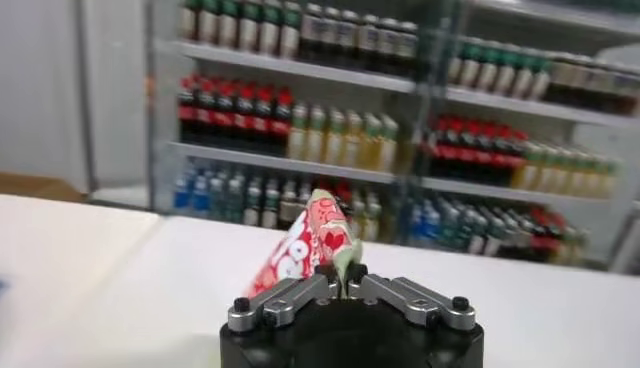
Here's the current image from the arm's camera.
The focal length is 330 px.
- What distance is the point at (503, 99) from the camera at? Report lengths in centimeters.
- 128.4 centimeters
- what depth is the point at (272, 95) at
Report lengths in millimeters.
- 1286 millimeters
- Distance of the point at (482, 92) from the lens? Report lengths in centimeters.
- 130.9 centimeters
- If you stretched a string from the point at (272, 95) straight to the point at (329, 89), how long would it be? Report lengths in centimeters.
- 34.8 centimeters
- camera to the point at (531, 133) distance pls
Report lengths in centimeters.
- 168.6 centimeters
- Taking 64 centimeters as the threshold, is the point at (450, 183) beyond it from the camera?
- yes
